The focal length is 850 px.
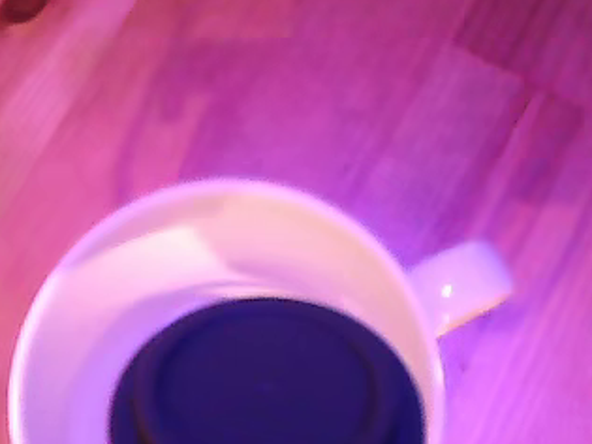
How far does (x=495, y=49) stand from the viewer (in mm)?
263

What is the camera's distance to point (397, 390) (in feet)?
0.282

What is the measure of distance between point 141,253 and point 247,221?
22 mm

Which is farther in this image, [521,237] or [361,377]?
[521,237]

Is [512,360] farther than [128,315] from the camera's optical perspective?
Yes

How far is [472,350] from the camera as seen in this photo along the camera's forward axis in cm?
23.8

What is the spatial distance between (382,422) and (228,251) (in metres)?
0.097

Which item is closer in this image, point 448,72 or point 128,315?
point 128,315

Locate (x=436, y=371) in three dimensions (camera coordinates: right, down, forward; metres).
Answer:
(0.026, 0.028, 0.160)

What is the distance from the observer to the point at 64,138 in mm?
247

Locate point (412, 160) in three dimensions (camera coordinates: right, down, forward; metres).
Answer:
(0.033, -0.018, 0.252)

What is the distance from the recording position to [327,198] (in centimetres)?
24.7

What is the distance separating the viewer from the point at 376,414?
83 mm

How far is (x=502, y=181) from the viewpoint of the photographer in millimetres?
252

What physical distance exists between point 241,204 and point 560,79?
134mm

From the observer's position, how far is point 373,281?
16.8 cm

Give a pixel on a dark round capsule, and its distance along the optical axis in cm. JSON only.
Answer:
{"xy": [269, 418], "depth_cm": 8.2}

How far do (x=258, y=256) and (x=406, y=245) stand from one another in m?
0.079
